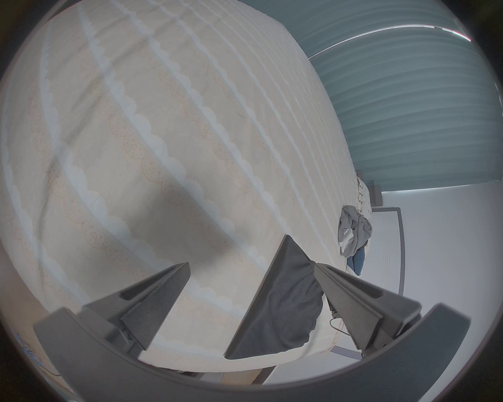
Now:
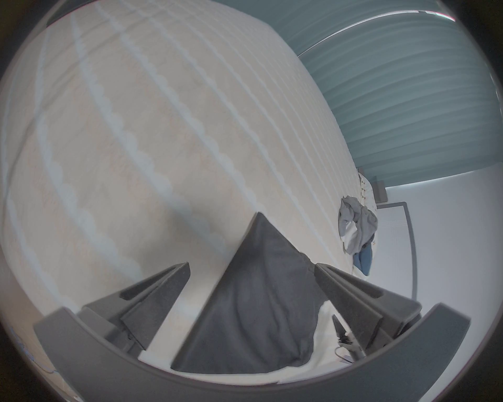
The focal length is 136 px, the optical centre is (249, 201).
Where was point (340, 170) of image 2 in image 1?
[342, 180]
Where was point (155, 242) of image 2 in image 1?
[225, 271]
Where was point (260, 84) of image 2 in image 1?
[286, 108]
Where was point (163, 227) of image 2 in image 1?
[231, 259]
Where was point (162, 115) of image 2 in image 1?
[219, 157]
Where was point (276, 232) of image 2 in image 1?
[298, 248]
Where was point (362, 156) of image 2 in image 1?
[362, 161]
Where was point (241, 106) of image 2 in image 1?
[275, 139]
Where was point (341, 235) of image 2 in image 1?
[339, 240]
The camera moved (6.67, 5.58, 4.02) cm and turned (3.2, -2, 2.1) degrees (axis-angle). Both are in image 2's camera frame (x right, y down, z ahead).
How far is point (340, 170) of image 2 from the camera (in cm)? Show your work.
Match in image 1: (342, 180)
Lens distortion: too large to triangulate
Depth by eye ≈ 56.1 cm
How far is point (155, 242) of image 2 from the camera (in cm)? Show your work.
Match in image 1: (225, 271)
Lens distortion: too large to triangulate
Depth by eye ≈ 10.7 cm
